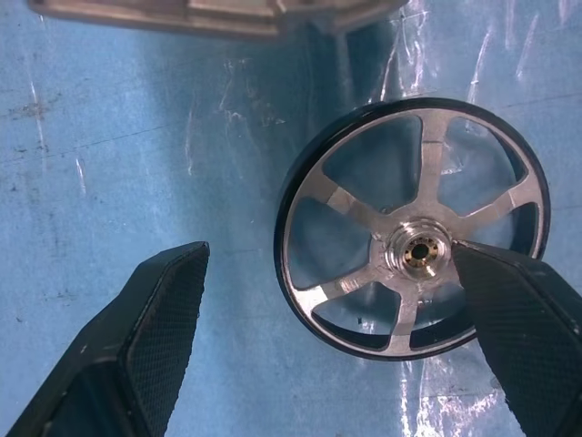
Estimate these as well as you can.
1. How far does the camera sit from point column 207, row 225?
~0.15 metres
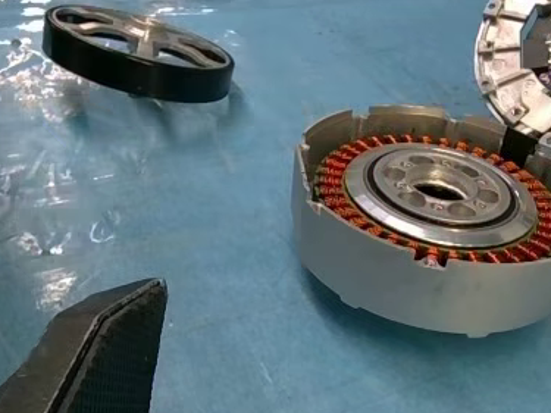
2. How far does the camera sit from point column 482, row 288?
~0.15 metres
